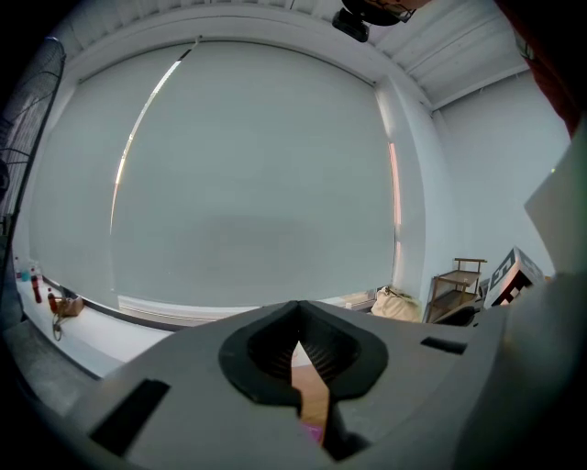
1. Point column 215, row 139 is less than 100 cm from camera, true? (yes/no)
Yes
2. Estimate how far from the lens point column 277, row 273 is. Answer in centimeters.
Approximately 62.6 cm
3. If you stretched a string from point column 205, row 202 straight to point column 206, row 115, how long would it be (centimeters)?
Approximately 49.3 cm
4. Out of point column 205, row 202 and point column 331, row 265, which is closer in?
Point column 205, row 202
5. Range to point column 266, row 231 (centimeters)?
Approximately 62.0 cm
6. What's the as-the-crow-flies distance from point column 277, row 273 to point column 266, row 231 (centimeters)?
Approximately 19.8 cm
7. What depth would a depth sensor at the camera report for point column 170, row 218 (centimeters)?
Approximately 49.1 cm
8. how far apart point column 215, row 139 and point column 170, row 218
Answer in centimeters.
Approximately 42.7 cm
